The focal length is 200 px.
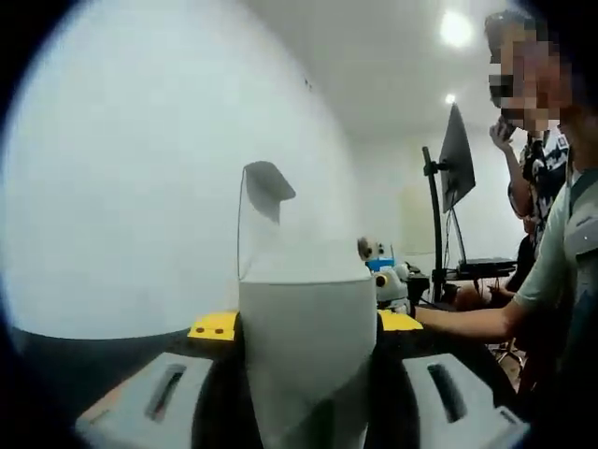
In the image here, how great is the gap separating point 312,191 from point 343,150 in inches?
42.59

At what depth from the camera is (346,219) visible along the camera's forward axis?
1818mm

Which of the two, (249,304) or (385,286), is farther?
(385,286)

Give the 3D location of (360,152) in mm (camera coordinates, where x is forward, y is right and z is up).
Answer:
(2482, 774, 972)

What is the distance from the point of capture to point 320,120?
1.511m

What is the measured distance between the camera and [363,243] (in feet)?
7.392

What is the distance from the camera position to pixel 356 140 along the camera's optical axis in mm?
2497

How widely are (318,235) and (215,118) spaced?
88.2 centimetres

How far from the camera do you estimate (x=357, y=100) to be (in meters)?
1.760

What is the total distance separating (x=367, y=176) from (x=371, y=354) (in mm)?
2574

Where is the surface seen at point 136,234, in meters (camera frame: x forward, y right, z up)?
(0.340, -0.381, -0.023)

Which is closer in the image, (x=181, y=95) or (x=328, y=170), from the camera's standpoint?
(x=181, y=95)

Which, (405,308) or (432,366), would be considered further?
(405,308)

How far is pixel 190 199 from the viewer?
0.488 m

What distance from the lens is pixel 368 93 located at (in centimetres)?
163.0

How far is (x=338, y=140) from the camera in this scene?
6.227 feet

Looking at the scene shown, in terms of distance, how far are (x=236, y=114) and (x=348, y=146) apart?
6.046ft

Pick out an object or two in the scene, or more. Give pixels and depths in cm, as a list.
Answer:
- stand (435, 215): 78.7 cm
- white carton box (304, 365): 7.7 cm
